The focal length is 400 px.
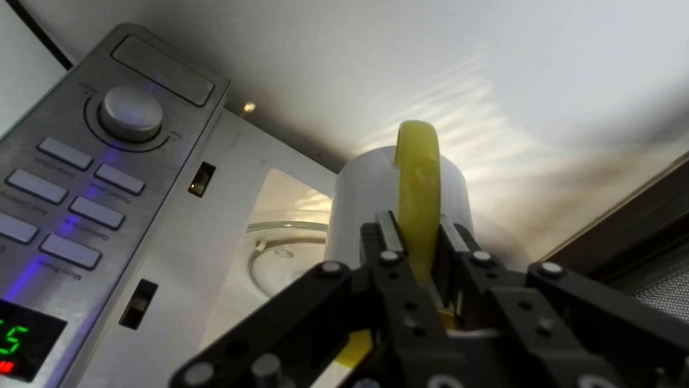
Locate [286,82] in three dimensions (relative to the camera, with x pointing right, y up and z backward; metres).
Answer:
(-0.043, 0.083, -0.297)

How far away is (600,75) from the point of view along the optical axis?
260 mm

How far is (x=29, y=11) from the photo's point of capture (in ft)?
0.920

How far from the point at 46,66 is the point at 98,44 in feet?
0.406

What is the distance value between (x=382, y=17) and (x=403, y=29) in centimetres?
1.5

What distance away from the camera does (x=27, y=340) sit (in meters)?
0.157

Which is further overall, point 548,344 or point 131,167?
point 131,167

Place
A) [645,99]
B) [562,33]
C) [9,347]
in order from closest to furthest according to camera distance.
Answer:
[9,347]
[562,33]
[645,99]

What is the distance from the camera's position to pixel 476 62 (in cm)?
26.5

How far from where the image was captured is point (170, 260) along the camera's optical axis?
229 millimetres

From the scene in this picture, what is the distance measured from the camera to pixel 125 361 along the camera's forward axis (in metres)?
0.195

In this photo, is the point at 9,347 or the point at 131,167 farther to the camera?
the point at 131,167

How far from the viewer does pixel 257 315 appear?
3.94 inches

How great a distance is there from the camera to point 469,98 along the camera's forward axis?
0.286 meters

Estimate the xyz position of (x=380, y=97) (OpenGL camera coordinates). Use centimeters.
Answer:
(2.6, 7.1, -29.6)

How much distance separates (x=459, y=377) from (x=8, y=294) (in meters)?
0.178

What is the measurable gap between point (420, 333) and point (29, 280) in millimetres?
167

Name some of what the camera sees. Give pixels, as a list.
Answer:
- cup (355,196)
